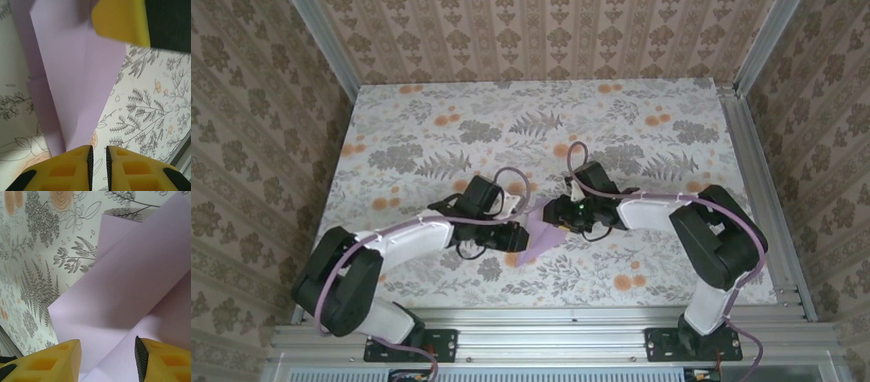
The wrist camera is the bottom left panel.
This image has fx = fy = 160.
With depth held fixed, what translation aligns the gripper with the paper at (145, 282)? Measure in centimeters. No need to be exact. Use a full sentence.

The sideways and vertical offset from the gripper's axis to the paper at (145, 282) is 2 cm right and 4 cm up.

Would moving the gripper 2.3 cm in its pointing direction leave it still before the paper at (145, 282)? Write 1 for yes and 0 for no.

0

